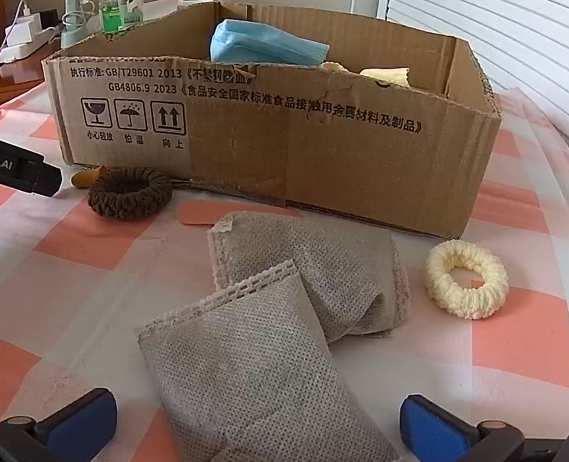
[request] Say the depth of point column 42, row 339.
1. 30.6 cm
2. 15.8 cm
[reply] 2
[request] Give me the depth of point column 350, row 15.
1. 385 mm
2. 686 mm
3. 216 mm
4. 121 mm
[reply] 1
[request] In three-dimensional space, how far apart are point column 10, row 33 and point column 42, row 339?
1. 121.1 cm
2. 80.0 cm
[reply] 2
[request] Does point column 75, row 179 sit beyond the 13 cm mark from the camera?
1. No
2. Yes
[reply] 2
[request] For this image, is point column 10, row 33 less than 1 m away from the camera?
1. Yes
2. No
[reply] 1
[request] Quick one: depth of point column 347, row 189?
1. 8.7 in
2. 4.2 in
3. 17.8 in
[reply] 1
